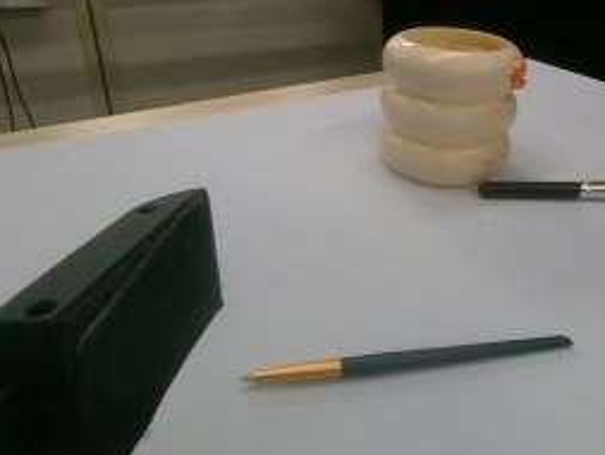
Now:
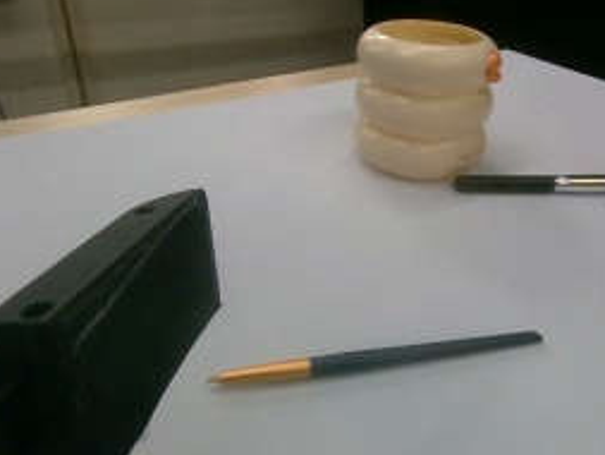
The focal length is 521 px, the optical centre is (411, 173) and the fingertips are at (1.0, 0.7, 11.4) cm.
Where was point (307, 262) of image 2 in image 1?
[331, 265]
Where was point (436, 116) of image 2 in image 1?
[461, 121]
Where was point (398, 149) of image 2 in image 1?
[422, 155]
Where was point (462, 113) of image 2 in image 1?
[487, 119]
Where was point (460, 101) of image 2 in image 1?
[485, 107]
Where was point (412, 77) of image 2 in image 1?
[438, 83]
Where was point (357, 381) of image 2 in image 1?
[387, 382]
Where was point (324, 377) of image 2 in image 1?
[354, 377]
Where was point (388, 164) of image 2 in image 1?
[412, 169]
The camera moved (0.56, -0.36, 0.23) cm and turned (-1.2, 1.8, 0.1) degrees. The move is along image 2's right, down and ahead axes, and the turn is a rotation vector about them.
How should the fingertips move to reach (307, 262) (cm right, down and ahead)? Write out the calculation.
Same point in image 1: (331, 265)
Lens distortion: small
Without the rotation = (331, 265) rotated by (1.2, -1.8, -0.1) degrees = (315, 254)
Shift in x = 315 - 307 = 8 px, too small to triangulate
Depth ≈ 28.8 cm
Right of the camera = (x - centre x) * depth / focal length = (307 - 411) * 28.8 / 521 = -5.7 cm
Down from the camera = (y - centre y) * depth / focal length = (262 - 173) * 28.8 / 521 = 4.9 cm
From the fingertips = (right, down, depth) - fingertips = (-5.7, 4.9, 28.8) - (1.0, 0.7, 11.4) = (-6.7, 4.2, 17.4) cm
Between the fingers? no
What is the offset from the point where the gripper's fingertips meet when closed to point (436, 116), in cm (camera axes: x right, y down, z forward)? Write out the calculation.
Same point in image 1: (461, 121)
Lens distortion: small
Without the rotation = (461, 121) rotated by (1.2, -1.8, -0.1) degrees = (445, 110)
Shift in x = 445 - 436 = 9 px, too small to triangulate
Depth ≈ 35.5 cm
Right of the camera = (x - centre x) * depth / focal length = (436 - 411) * 35.5 / 521 = 1.7 cm
Down from the camera = (y - centre y) * depth / focal length = (116 - 173) * 35.5 / 521 = -3.9 cm
From the fingertips = (right, down, depth) - fingertips = (1.7, -3.9, 35.5) - (1.0, 0.7, 11.4) = (0.7, -4.6, 24.1) cm
Between the fingers? no
